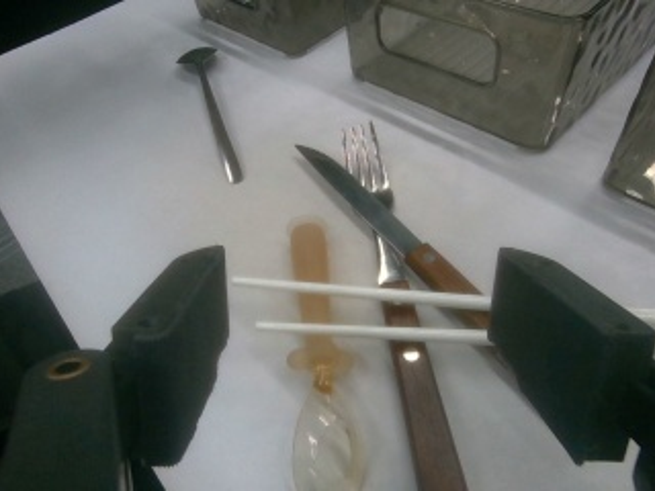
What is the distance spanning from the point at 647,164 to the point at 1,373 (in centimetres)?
39.2

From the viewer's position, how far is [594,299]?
0.249 feet

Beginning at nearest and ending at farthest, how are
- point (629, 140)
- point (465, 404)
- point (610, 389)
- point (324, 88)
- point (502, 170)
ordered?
point (610, 389)
point (465, 404)
point (629, 140)
point (502, 170)
point (324, 88)

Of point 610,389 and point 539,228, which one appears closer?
point 610,389

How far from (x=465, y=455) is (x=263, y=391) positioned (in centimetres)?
8.3

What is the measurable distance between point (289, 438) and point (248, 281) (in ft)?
0.238

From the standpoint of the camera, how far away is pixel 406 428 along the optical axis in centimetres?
16.5

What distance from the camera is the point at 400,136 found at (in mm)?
279

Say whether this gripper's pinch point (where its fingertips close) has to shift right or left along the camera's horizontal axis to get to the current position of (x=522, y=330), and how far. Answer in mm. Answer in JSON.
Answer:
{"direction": "right", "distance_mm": 32}

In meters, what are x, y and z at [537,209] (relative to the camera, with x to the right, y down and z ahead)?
(0.107, -0.018, 0.228)

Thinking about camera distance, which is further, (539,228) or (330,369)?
(539,228)

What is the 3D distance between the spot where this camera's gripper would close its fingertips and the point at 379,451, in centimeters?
9.1

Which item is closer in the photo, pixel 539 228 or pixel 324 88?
pixel 539 228

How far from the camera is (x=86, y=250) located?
256 mm

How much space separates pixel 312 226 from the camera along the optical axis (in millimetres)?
224

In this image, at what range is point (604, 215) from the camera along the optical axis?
220 millimetres

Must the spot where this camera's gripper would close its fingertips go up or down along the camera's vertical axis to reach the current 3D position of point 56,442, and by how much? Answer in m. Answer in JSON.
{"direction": "down", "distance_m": 0.017}

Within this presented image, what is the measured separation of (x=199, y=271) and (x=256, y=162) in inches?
8.15

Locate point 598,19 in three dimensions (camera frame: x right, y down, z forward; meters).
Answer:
(0.124, -0.103, 0.204)

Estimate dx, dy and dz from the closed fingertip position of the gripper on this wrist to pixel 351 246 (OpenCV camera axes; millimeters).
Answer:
(5, -6, 118)

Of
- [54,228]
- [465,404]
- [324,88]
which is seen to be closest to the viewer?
[465,404]

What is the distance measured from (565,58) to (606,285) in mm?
106

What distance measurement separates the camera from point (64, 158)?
317mm

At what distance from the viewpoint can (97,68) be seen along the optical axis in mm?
395

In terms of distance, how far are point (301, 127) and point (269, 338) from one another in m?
0.154

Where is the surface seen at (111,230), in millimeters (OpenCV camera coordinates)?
(-130, -9, 263)

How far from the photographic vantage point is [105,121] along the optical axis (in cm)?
33.9
